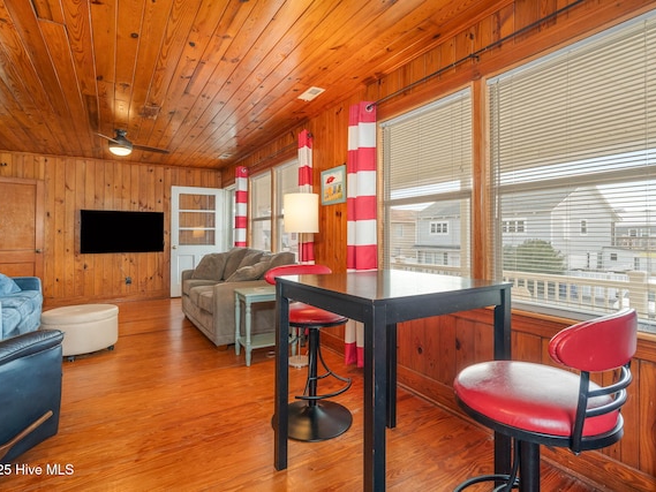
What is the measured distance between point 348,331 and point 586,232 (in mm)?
1764

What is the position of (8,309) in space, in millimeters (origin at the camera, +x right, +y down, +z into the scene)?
(-2575, 512, 2988)

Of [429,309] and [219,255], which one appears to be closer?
[429,309]

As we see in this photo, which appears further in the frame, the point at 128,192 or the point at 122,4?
the point at 128,192

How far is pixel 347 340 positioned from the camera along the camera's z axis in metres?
2.87

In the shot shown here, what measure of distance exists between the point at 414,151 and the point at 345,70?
2.74ft

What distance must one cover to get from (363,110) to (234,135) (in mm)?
2311

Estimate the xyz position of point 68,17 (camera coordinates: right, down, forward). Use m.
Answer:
(-1.49, -1.32, 2.12)

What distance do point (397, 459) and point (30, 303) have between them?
356 centimetres

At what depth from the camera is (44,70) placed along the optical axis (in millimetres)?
2803

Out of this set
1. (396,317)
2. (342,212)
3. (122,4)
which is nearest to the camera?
(396,317)

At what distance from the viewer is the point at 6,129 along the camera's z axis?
434 cm

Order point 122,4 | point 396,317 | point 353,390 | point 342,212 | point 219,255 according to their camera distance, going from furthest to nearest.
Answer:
point 219,255 > point 342,212 > point 353,390 > point 122,4 > point 396,317

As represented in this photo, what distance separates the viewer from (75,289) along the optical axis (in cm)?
590

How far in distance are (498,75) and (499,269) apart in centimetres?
109

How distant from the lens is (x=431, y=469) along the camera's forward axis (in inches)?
64.8

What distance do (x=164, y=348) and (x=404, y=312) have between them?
306cm

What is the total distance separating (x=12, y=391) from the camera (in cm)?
163

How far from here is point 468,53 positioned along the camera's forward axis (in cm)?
214

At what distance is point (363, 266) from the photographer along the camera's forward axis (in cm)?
281

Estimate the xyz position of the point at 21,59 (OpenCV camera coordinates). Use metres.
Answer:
(-2.17, -1.33, 2.62)

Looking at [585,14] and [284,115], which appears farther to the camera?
[284,115]

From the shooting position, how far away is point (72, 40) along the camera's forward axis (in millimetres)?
2359
